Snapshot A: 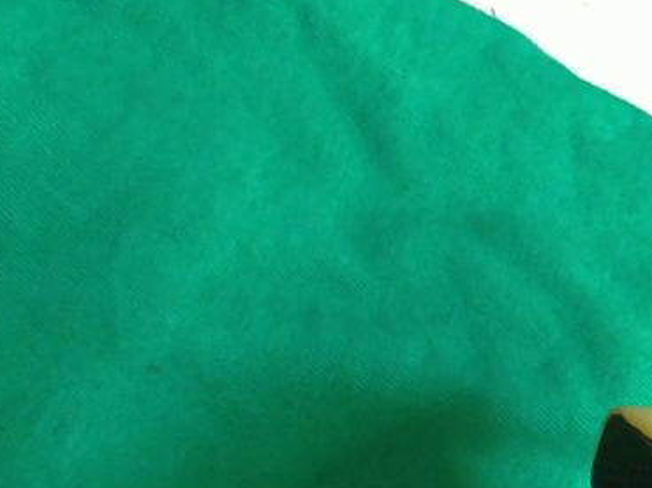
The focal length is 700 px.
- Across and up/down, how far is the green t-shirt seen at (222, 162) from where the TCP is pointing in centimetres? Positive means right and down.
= -0.4, -2.6
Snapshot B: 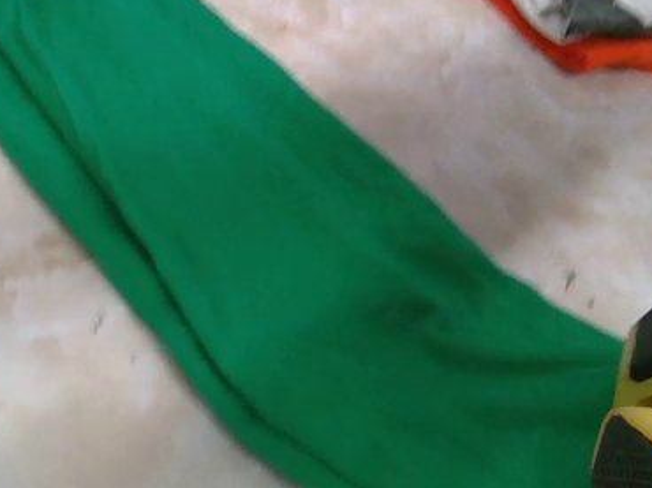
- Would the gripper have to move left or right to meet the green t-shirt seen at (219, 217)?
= left
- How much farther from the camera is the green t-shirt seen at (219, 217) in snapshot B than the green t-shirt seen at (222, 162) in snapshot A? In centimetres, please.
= 20.4
